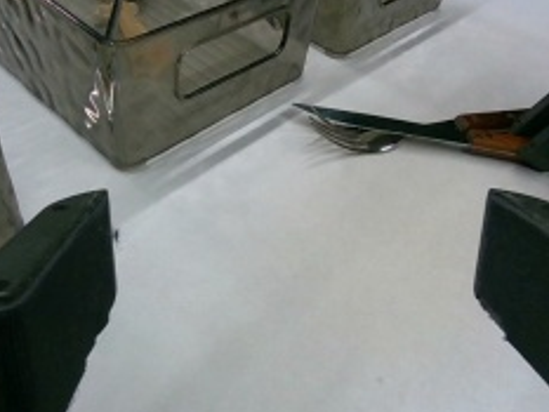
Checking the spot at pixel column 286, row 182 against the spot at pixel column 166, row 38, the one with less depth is the spot at pixel column 166, row 38.
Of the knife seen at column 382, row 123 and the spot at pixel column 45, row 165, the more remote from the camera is the knife seen at column 382, row 123.
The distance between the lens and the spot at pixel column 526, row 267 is 3 inches.
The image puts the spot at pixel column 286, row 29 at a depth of 12 inches.
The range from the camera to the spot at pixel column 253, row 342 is 8 inches.
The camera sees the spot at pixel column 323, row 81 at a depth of 14 inches.
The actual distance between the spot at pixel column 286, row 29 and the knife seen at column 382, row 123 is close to 3 inches.
